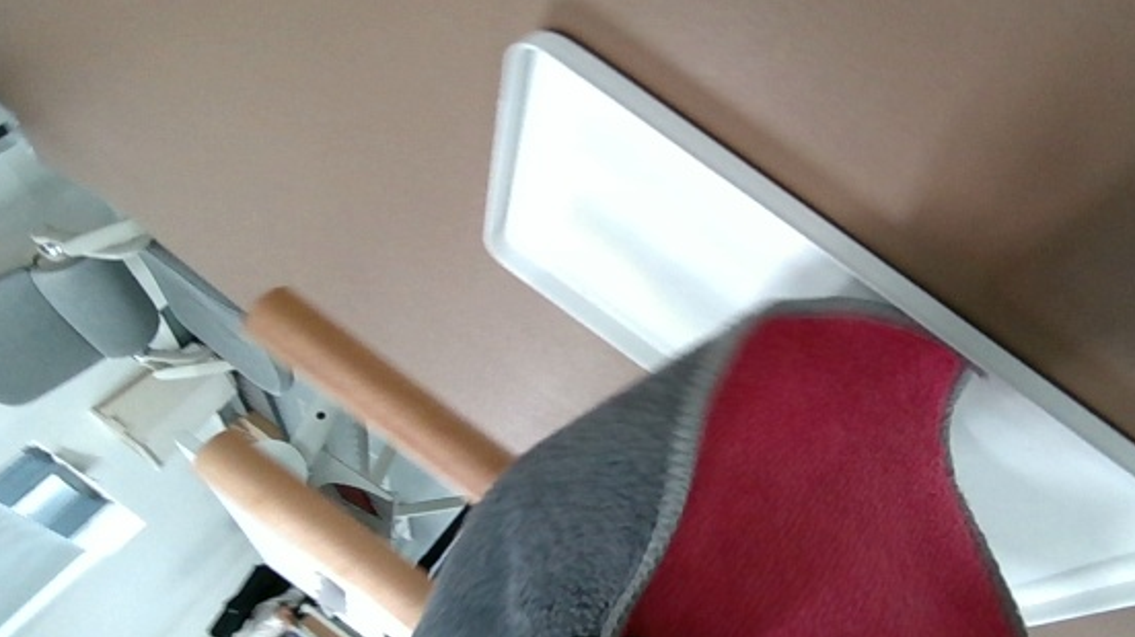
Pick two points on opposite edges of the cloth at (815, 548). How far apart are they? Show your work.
True size ≈ 10.5 cm
Endpoints: (504, 475), (1008, 594)
Apparent size = √((1008 - 504)² + (594 - 475)²) = 518 px
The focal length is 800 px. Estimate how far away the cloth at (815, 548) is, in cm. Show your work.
Distance from the camera = focal length × true size / apparent size = 800 × 10.5 / 518 = 16.2 cm
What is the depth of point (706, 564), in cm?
15.1
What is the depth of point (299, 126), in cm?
32.4
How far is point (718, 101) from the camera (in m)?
0.199
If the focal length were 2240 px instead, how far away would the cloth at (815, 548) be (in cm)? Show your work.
Distance from the camera = focal length × true size / apparent size = 2240 × 10.5 / 518 = 45.4 cm
